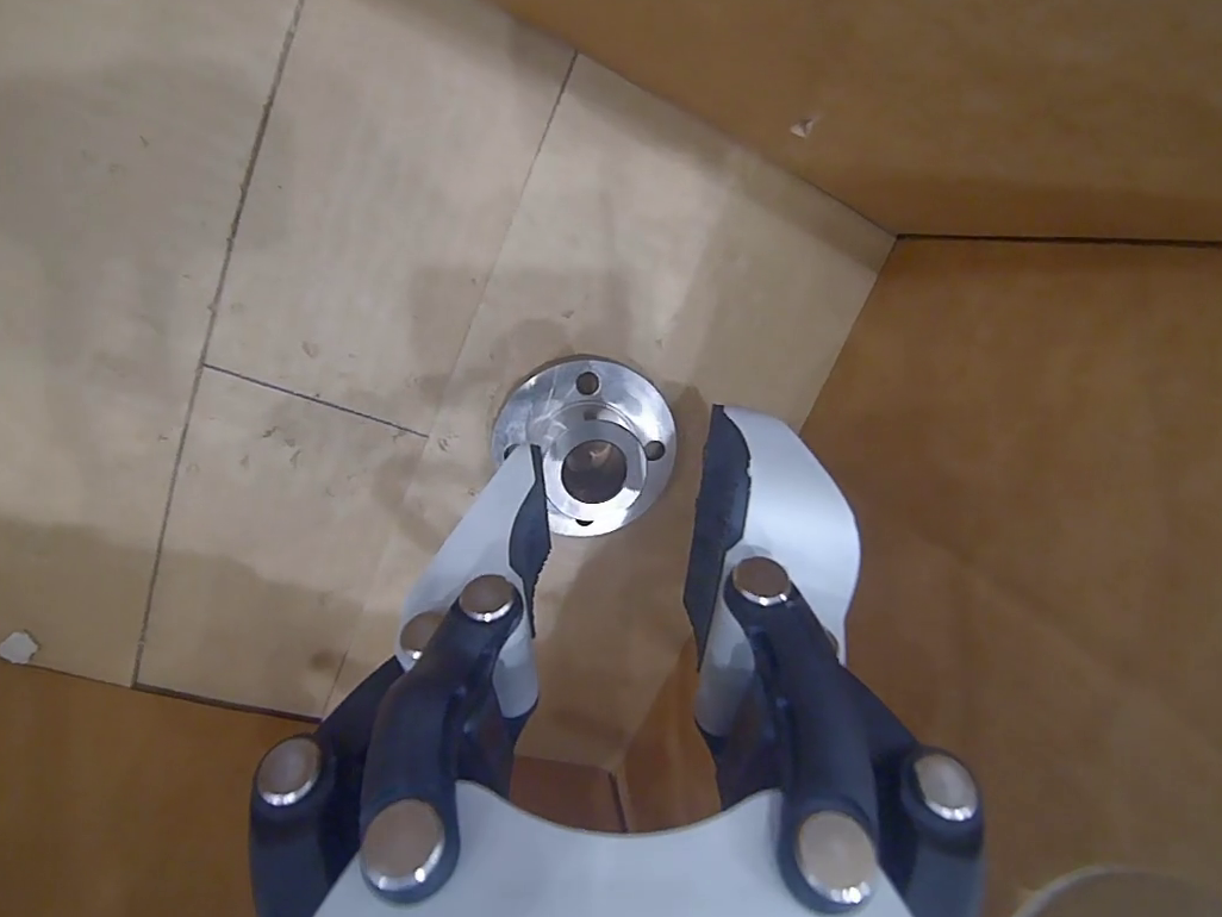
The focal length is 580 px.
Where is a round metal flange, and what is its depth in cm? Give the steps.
Location: (603, 429)
Edge pixels: (532, 374), (646, 508)
Apparent size = √((646 − 532)² + (508 − 374)²) = 176 px
True size ≈ 5.3 cm
Distance = focal length × true size ÷ apparent size = 580 × 5.3 ÷ 176 = 17.5 cm
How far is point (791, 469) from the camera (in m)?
0.105
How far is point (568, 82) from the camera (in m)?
0.142
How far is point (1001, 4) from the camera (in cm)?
6.6
